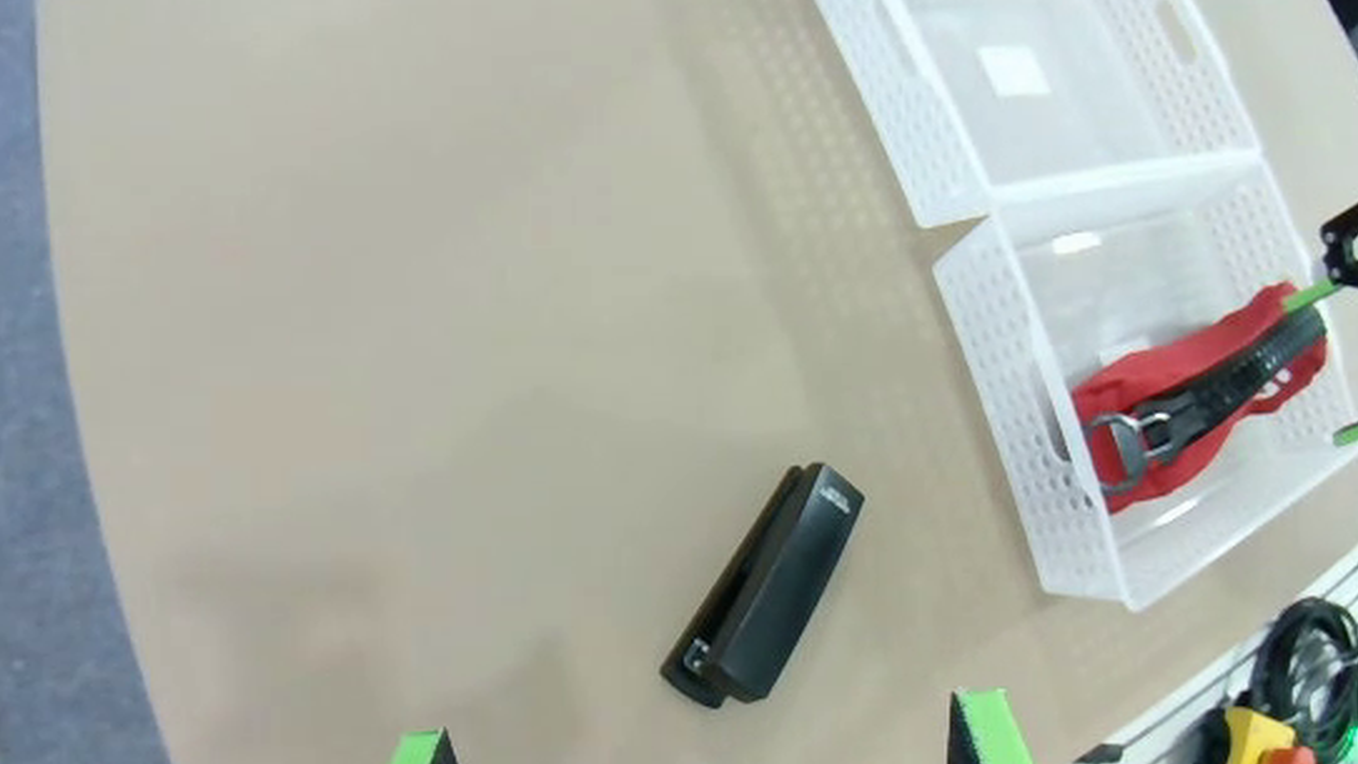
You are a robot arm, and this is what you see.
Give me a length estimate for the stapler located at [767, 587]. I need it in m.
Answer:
0.120m
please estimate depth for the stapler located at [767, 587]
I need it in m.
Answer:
0.377m
